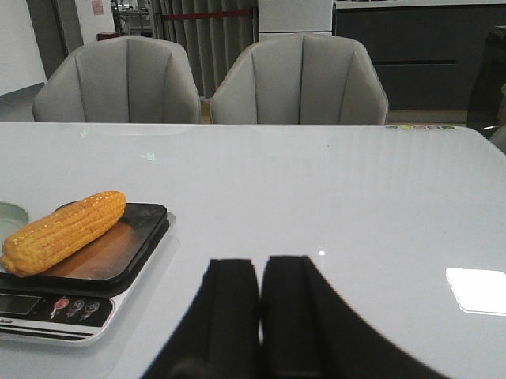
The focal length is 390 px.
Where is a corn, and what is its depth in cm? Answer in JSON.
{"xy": [53, 237], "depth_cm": 36.2}
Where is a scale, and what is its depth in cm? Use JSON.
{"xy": [67, 304], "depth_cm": 34.5}
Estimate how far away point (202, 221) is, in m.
0.514
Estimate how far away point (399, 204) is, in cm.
53.7
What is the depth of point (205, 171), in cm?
66.2
